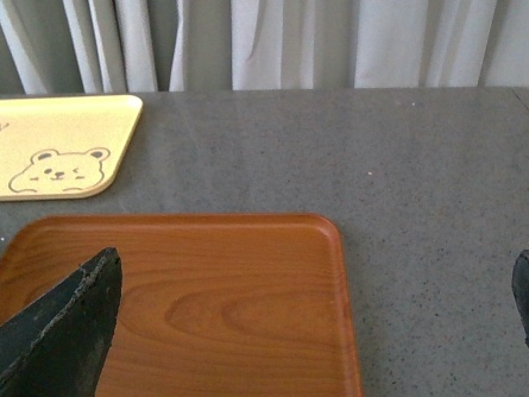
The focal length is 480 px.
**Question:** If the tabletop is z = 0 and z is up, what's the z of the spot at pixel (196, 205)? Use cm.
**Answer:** 0.0

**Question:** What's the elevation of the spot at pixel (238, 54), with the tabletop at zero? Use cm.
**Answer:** 6.2

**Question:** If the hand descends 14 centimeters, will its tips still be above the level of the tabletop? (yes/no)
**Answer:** Yes

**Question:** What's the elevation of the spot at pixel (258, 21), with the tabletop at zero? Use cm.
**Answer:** 11.1

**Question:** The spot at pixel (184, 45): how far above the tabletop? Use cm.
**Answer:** 7.4

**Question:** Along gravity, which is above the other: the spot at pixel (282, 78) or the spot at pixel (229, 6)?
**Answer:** spot at pixel (229, 6)

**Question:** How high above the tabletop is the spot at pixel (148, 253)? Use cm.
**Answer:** 0.0

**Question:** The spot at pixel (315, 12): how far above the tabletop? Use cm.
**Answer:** 11.7

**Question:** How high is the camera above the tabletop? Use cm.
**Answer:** 31.9

